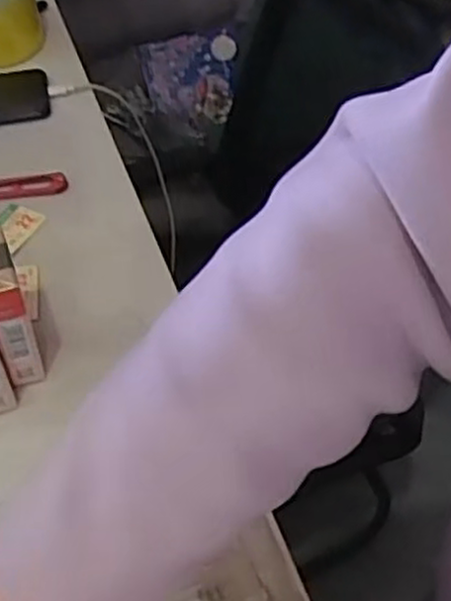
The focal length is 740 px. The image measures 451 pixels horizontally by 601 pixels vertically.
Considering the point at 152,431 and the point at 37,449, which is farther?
the point at 37,449

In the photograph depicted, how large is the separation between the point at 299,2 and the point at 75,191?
0.603 meters

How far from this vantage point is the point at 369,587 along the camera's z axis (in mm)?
1147

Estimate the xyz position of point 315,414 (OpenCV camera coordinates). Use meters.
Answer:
(0.032, 0.041, 0.265)

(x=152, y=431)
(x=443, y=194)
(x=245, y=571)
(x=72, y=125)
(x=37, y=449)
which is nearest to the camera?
(x=443, y=194)

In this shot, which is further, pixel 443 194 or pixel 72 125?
pixel 72 125

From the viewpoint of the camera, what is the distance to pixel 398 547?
1.158 metres

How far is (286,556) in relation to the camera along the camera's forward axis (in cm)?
37.4

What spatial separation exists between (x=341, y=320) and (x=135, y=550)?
4.31 inches

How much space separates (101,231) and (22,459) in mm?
197

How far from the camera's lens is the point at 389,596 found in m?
1.151

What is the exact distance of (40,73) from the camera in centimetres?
67.2

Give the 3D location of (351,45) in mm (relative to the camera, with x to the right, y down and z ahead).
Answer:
(185, -373, 1106)

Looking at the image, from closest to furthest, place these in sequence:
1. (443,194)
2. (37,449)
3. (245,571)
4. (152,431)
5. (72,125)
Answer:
(443,194) → (152,431) → (245,571) → (37,449) → (72,125)

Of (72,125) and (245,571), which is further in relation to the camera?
(72,125)

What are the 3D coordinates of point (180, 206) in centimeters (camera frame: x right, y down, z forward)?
(-6.8, -14.0, 112.9)

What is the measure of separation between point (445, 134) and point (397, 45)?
3.159 feet

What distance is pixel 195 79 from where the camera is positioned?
1.368 meters

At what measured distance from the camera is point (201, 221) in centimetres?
114.1

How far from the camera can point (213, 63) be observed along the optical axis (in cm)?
140.2

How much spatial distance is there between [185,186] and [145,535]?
898 mm

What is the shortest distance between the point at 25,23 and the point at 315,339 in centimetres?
56.3

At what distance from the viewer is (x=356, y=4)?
109.0cm
